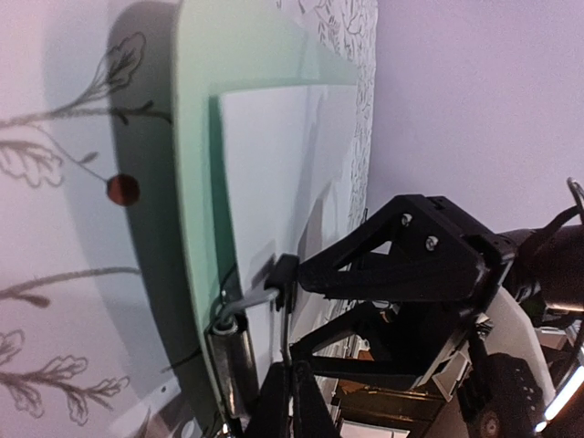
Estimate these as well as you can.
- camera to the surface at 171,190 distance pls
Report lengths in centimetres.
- The distance between the lens and the surface at 171,190 is 6.2 centimetres.
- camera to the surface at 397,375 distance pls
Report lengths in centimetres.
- The distance between the lens and the surface at 397,375 is 15.2 centimetres.
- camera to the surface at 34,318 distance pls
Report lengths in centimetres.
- The distance between the lens and the surface at 34,318 is 3.2 centimetres.
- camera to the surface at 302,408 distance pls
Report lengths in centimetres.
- The distance between the lens and the surface at 302,408 is 6.3 centimetres.
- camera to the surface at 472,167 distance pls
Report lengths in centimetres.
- The distance between the lens and the surface at 472,167 is 66.2 centimetres.
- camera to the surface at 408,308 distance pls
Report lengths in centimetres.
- The distance between the lens and the surface at 408,308 is 17.7 centimetres.
